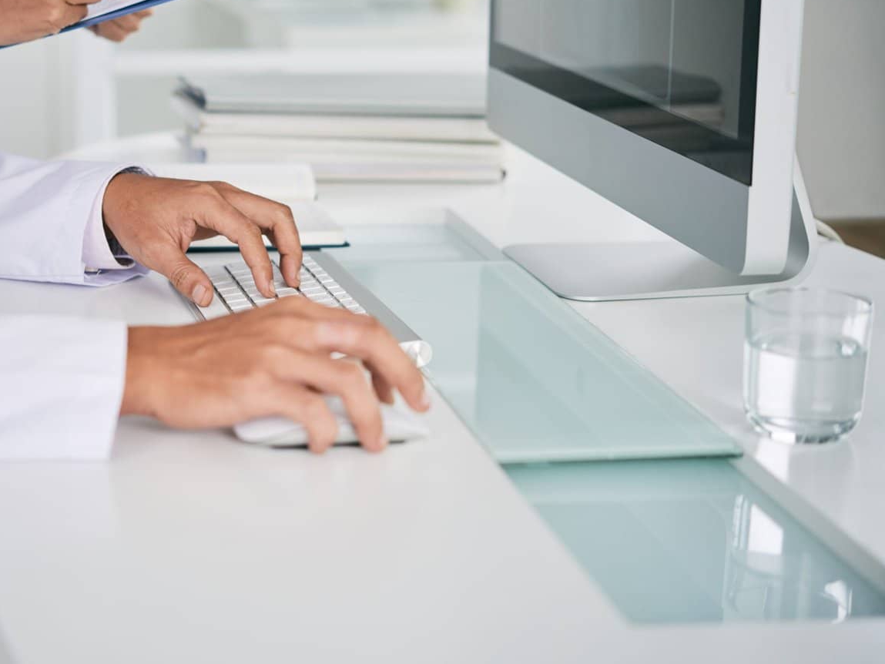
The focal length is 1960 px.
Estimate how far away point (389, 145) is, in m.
1.70
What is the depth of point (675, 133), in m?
1.27
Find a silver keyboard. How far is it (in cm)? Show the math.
Location: (310, 286)
Endpoints: (196, 261), (430, 347)
Span in the image = √((430 − 196)² + (347 − 261)²) = 249 px
Real span ≈ 16.1 cm
Distance from the camera = focal length × real span ÷ span in the image = 1960 × 16.1 ÷ 249 = 126.7 cm
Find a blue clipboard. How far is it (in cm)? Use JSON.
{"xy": [129, 9], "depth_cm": 146.2}
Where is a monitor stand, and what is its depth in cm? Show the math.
Location: (657, 264)
Endpoints: (504, 254), (812, 246)
Span in the image = √((812 − 504)² + (254 − 246)²) = 308 px
Real span ≈ 21.5 cm
Distance from the camera = focal length × real span ÷ span in the image = 1960 × 21.5 ÷ 308 = 136.8 cm
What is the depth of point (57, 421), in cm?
103.0
